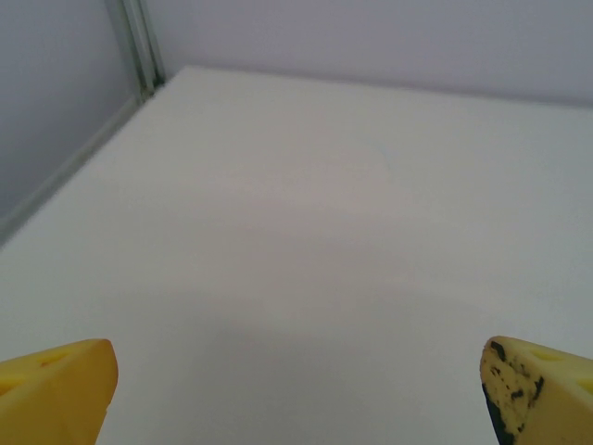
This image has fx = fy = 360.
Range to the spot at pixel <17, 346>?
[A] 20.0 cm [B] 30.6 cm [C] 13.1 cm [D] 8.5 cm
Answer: A
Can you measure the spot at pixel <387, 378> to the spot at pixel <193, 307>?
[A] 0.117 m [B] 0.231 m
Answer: A
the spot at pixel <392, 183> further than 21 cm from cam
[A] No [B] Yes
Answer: B
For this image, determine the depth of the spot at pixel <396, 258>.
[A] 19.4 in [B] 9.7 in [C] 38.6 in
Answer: B
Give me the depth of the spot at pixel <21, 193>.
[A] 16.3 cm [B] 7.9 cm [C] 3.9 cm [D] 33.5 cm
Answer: D
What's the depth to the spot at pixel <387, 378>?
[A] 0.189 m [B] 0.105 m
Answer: A
